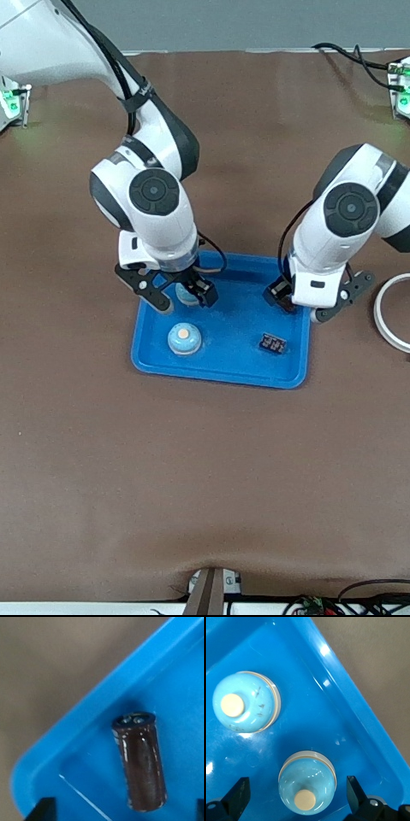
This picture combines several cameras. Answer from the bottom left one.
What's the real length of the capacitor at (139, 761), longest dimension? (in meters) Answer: 0.066 meters
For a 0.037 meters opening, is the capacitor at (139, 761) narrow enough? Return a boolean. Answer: true
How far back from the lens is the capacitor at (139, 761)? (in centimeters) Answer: 19.9 centimeters
